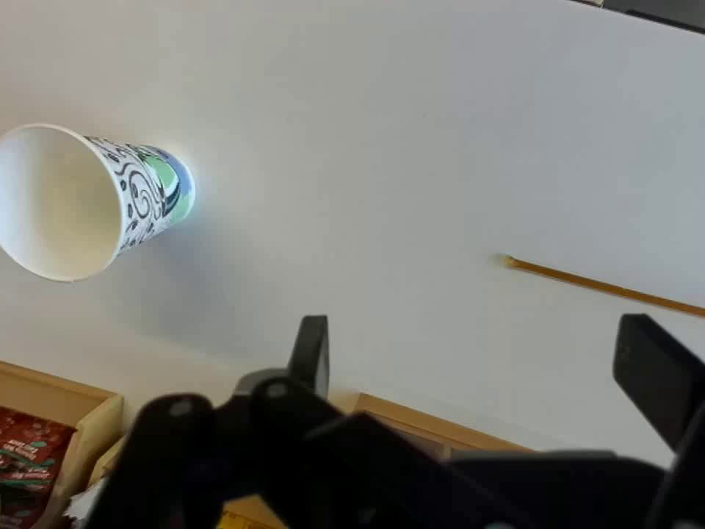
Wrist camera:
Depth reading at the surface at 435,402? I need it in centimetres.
41.7
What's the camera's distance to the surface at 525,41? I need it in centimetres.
34.4
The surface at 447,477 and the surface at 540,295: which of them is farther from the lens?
surface at 540,295
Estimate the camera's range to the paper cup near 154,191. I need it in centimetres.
34.6
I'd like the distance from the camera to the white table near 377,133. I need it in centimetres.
37.6
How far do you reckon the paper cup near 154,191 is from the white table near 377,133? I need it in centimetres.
15.2
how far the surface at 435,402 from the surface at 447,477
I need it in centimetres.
34.8
